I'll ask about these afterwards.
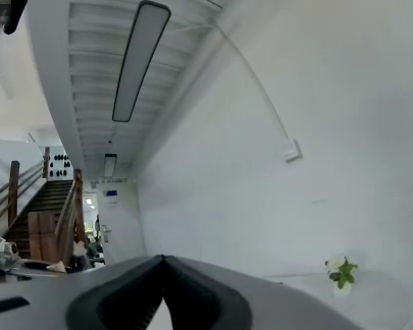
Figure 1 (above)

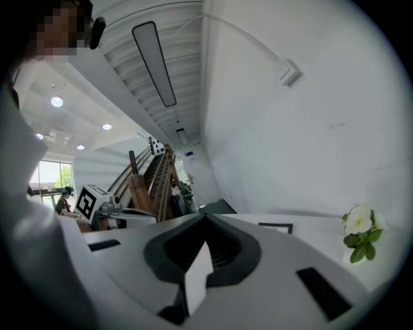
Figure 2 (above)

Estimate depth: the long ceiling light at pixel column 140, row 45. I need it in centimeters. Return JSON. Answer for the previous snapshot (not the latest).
{"answer_cm": 84.4}

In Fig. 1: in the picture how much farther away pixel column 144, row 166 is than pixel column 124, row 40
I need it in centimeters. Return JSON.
{"answer_cm": 164.8}

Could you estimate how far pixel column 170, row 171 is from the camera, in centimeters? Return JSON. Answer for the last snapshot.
{"answer_cm": 299.5}

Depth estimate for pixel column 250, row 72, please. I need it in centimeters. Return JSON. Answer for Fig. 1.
{"answer_cm": 94.2}

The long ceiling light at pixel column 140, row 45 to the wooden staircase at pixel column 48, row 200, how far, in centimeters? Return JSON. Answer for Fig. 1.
{"answer_cm": 424.1}

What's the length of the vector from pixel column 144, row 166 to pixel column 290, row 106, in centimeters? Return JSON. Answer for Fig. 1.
{"answer_cm": 251.5}

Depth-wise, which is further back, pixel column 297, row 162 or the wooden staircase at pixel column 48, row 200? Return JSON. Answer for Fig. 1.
{"answer": "wooden staircase at pixel column 48, row 200"}

